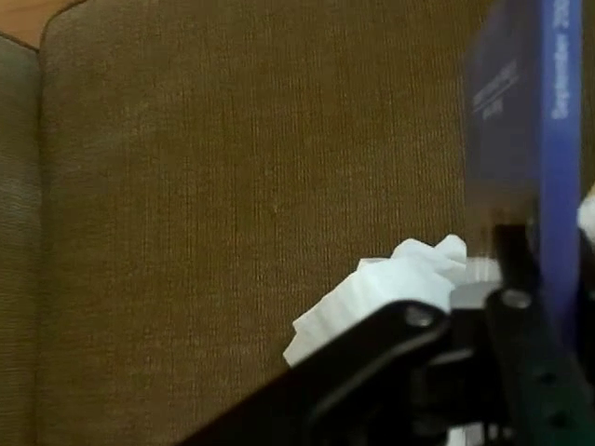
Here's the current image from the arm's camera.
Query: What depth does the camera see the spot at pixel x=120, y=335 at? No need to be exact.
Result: Approx. 748 millimeters
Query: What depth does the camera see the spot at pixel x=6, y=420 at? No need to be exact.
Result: Approx. 767 millimeters
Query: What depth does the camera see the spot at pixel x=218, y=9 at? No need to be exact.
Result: Approx. 747 millimeters
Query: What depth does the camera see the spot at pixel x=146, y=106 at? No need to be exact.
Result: Approx. 768 millimeters
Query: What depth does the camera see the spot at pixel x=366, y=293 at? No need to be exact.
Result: Approx. 550 millimeters
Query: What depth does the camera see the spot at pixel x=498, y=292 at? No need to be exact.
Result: Approx. 127 millimeters
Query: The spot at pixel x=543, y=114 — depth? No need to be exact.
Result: Approx. 131 millimeters
